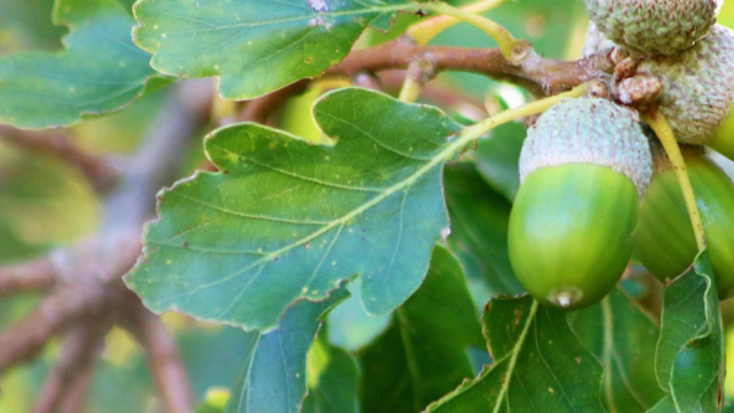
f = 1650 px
1. Tell me how wide the green acorn at (x=579, y=200) is. Measure in m. Number only.
0.013
2. Depth estimate for the green acorn at (x=579, y=200), please. Measure in m. Number only.
0.177
